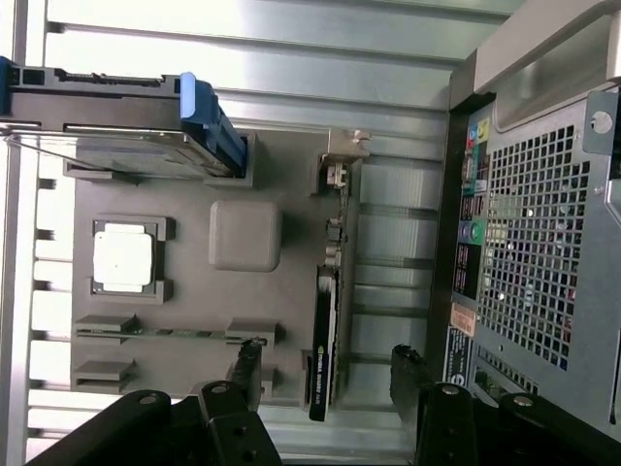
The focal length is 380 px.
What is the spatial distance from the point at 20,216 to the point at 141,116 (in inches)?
8.95

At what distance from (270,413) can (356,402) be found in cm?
7.1

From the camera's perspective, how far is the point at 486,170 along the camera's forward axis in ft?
0.82

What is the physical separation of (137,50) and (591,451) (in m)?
0.35

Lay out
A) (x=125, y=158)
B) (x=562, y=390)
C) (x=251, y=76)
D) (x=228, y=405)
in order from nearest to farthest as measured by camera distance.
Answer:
1. (x=228, y=405)
2. (x=562, y=390)
3. (x=125, y=158)
4. (x=251, y=76)

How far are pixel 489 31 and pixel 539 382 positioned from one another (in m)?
0.26

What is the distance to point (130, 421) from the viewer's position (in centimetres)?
8.5

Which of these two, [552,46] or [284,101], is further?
[284,101]

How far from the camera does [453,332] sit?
29.1 centimetres

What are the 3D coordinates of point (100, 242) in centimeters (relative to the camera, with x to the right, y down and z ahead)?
(-15.2, 0.3, 27.6)

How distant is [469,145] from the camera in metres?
0.28

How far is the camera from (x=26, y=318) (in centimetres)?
30.1

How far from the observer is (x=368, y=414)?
1.018 feet

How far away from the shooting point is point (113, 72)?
0.970ft

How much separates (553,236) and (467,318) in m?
0.10

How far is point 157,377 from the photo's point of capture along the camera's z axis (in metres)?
0.30

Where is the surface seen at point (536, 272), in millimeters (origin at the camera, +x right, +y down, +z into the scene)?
(115, 18, 192)

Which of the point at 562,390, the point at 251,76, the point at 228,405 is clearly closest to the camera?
the point at 228,405

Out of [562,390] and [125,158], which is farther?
[125,158]

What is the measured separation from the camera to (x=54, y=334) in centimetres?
30.3

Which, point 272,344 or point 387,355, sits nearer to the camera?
point 272,344

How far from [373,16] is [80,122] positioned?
24.4 cm

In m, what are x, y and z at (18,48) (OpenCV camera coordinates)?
(-0.226, -0.147, 0.293)
